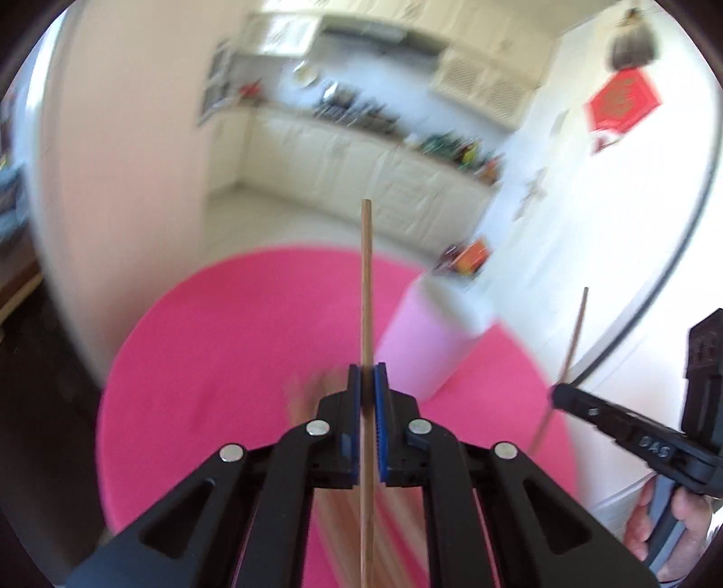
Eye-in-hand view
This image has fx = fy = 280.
The wooden chopstick seen at (366, 289) and the round pink table seen at (217, 343) sit about 0.17m from each other.
The depth of the point at (424, 319) is 0.23m.
Relative to the camera, the round pink table seen at (217, 343) sits at a depth of 0.23m.
From the viewpoint of this photo, the point at (293, 231) is 1.88m away.
